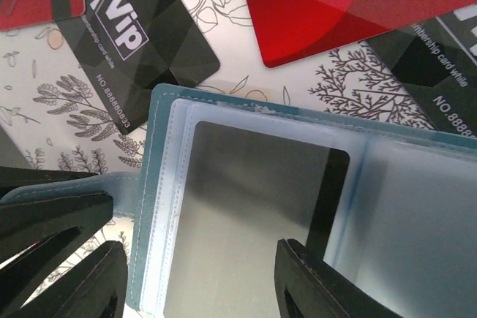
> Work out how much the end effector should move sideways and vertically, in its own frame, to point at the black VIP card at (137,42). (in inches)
left by 1.2 in / up by 2.1 in
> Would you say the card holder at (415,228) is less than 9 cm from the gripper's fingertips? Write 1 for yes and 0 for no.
1
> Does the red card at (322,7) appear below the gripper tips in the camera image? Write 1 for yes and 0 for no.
0
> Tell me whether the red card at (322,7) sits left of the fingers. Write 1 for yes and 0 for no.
0
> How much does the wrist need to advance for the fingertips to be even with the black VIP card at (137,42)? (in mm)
about 67 mm
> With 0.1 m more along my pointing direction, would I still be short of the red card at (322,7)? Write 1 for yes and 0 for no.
0
